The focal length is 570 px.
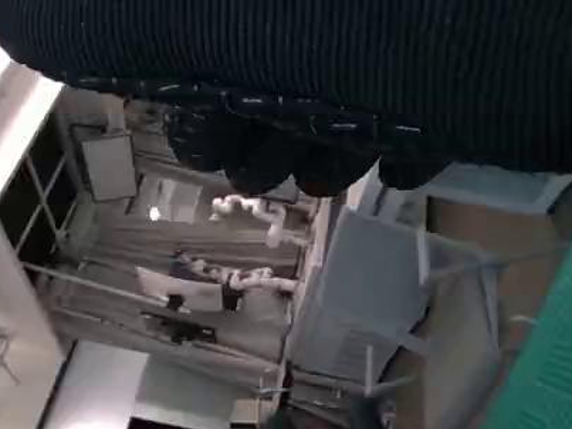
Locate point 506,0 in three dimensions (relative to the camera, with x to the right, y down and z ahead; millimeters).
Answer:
(24, -23, 65)

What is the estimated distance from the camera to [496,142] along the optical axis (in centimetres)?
7.0

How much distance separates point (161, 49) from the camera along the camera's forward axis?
0.081 meters

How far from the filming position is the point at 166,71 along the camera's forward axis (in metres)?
0.083

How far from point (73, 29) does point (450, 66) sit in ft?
0.178

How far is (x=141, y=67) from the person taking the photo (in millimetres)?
84

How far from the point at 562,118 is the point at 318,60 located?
2.9 centimetres

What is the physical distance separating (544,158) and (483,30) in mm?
16

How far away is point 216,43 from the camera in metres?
0.078

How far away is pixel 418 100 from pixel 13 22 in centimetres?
6.3

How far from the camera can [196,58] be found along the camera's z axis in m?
0.079

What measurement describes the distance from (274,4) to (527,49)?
30 millimetres

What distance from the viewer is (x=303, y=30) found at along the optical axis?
74 mm

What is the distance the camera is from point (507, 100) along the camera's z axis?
0.221ft

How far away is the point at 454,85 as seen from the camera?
0.070m

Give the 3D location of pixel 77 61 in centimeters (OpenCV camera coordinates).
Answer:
(-3.2, -2.3, 8.6)

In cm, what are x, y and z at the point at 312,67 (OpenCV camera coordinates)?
(0.3, -1.9, 7.5)
